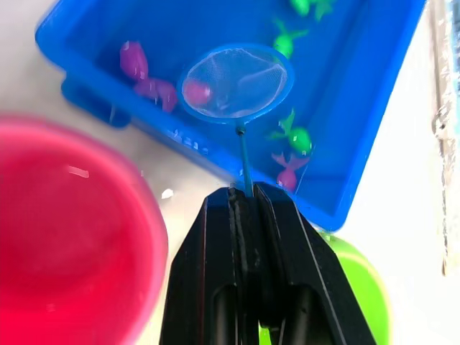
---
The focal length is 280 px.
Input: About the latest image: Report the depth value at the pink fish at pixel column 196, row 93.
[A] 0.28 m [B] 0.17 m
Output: [B]
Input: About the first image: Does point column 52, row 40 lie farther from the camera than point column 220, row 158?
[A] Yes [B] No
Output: [B]
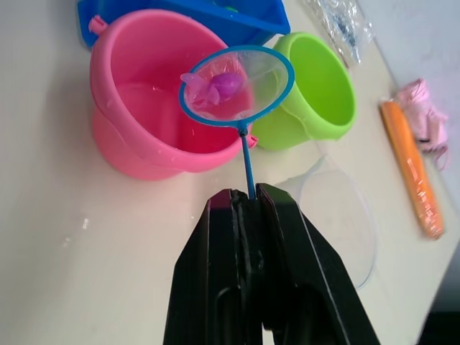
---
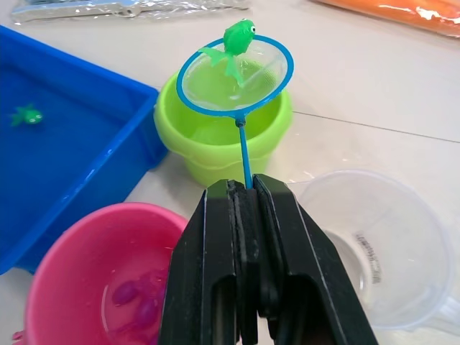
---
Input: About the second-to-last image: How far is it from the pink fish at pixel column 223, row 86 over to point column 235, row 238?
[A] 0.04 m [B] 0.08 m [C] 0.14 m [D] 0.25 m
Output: [C]
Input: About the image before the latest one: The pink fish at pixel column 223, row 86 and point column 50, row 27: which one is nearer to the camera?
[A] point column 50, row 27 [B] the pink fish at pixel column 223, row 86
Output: [B]
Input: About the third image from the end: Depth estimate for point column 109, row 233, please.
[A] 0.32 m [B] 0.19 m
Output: [B]
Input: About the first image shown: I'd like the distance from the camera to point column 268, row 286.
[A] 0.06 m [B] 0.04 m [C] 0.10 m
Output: [A]
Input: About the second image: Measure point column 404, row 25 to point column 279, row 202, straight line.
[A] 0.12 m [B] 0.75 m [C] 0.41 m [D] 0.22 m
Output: [B]
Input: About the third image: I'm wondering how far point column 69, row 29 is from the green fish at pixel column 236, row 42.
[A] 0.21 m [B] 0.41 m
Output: [B]
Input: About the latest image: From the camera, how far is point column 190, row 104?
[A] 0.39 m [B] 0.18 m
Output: [B]
